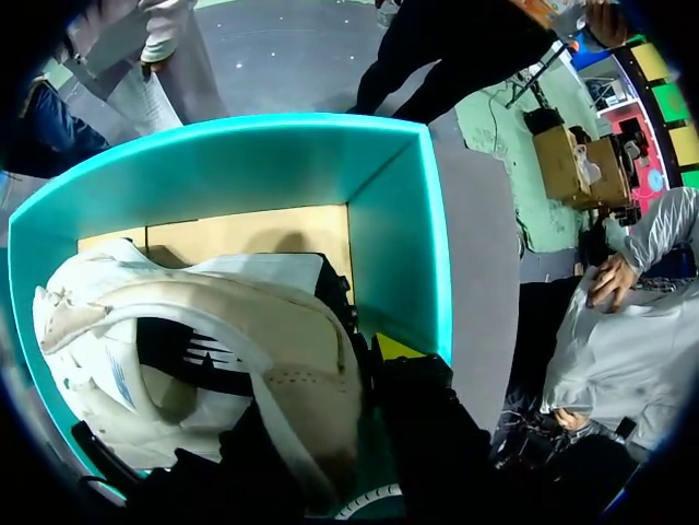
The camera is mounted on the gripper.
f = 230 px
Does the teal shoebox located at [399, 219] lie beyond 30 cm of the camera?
no
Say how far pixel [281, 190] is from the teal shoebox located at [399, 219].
about 8.5 cm
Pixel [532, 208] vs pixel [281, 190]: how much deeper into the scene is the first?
about 128.1 cm
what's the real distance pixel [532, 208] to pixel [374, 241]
about 193.4 cm
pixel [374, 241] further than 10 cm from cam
yes
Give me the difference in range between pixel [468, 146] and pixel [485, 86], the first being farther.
about 77.9 cm
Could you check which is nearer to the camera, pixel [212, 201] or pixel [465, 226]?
pixel [212, 201]
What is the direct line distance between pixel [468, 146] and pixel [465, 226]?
about 131.8 cm
